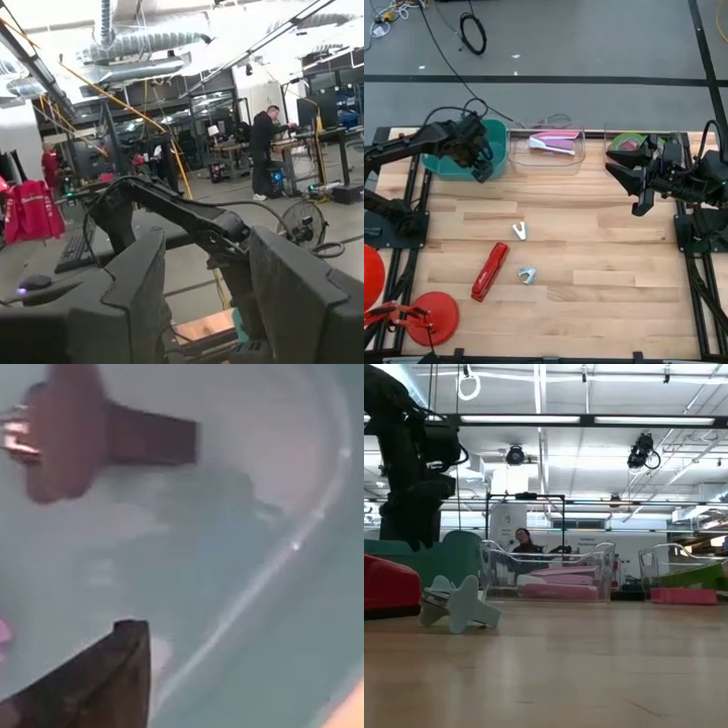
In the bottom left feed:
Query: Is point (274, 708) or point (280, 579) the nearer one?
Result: point (274, 708)
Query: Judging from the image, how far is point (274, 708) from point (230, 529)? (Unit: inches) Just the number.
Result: 2.6
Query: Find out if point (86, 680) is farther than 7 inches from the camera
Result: no
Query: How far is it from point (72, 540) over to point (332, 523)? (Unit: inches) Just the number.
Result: 3.2
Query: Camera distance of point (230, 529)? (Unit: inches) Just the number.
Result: 7.5
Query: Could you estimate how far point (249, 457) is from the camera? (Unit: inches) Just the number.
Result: 7.4
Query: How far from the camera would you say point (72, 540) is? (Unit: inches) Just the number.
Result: 7.6
